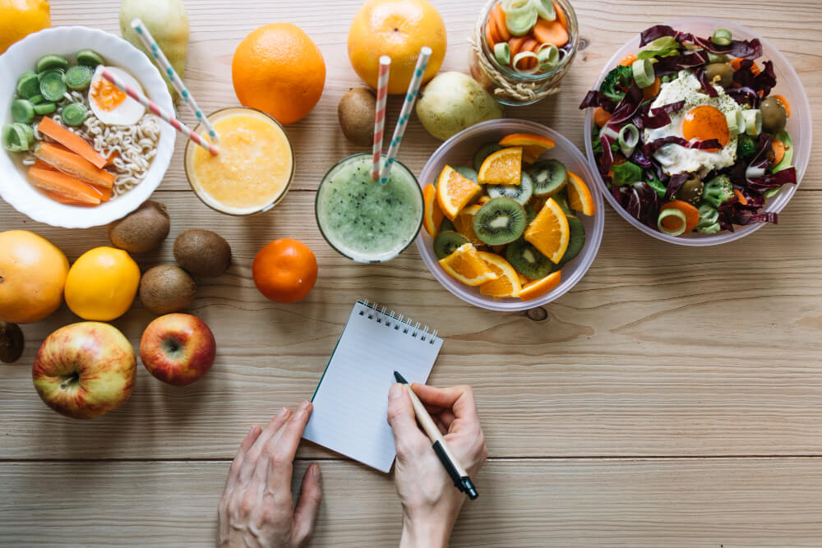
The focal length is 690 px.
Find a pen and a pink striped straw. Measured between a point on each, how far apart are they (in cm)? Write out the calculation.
Pen: pixel (440, 444), depth: about 63.3 cm
Pink striped straw: pixel (380, 114), depth: about 54.5 cm
Gap across the image: about 28.8 cm
Depth gap = 63.3 - 54.5 = 8.8 cm
Total distance = sqrt(gap across the image^2 + depth gap^2) = sqrt(28.8^2 + 8.8^2) = 30.1 cm
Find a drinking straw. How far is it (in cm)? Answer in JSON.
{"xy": [406, 112], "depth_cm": 52.1}
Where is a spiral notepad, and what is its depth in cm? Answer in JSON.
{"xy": [368, 383], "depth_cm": 70.0}
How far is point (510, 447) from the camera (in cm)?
71.1
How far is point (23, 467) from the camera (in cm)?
69.7
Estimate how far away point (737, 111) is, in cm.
64.3
